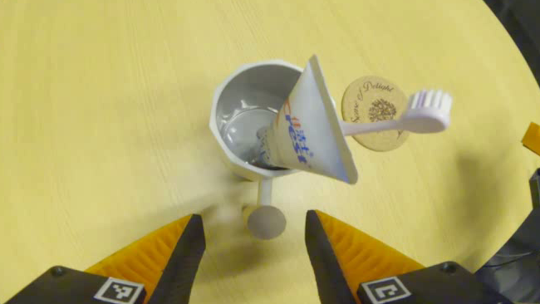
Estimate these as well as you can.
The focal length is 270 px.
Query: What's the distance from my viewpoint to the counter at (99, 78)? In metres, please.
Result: About 0.253 metres
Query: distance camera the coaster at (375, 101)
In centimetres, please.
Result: About 28.5 centimetres
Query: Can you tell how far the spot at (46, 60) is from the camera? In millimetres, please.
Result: About 245 millimetres
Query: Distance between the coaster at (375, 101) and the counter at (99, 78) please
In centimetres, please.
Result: About 32.6 centimetres
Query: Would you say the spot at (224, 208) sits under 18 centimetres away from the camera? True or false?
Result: False
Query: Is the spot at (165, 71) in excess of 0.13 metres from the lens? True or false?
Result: True
